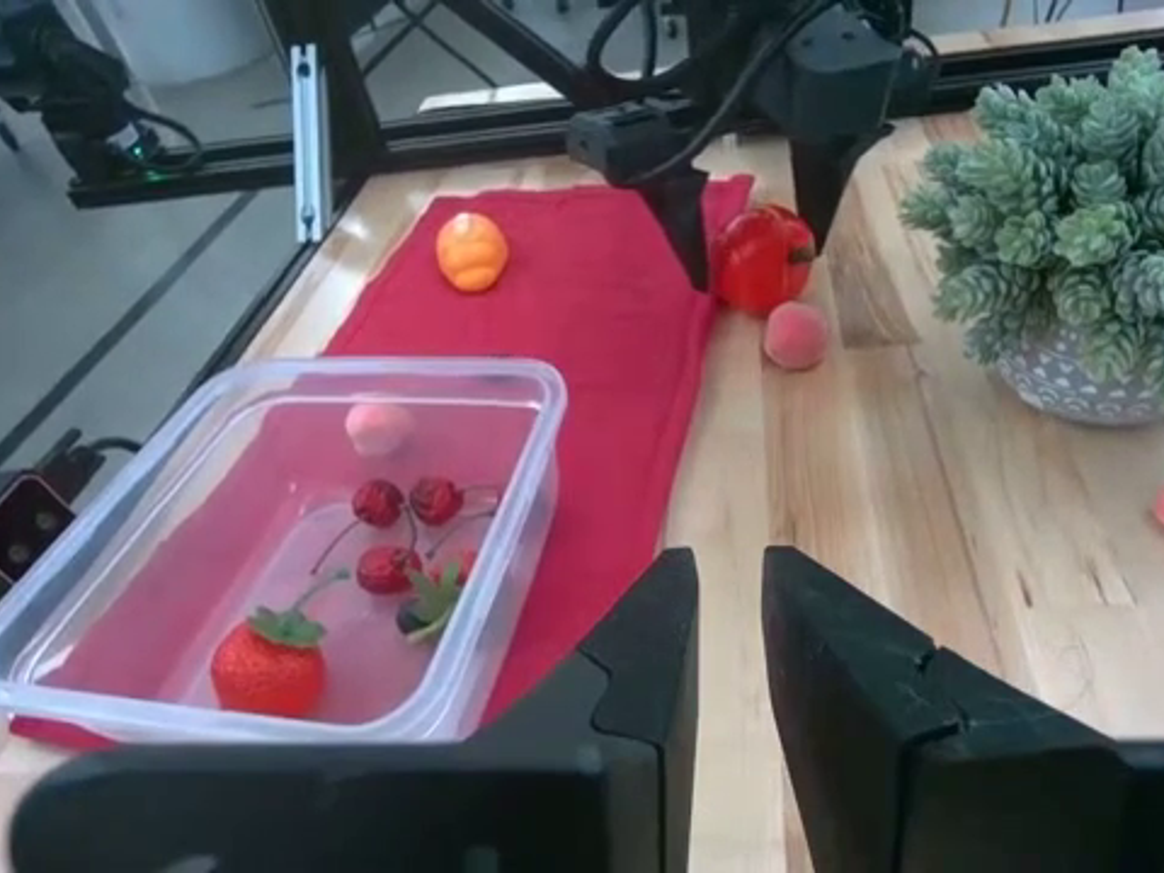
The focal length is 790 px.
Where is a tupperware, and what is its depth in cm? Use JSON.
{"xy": [207, 532], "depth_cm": 32.9}
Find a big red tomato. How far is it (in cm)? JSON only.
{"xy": [767, 238], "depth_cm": 42.1}
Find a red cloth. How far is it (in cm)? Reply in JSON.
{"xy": [595, 306], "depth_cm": 46.6}
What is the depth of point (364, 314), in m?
0.495
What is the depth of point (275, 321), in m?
0.510
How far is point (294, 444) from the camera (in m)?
0.361
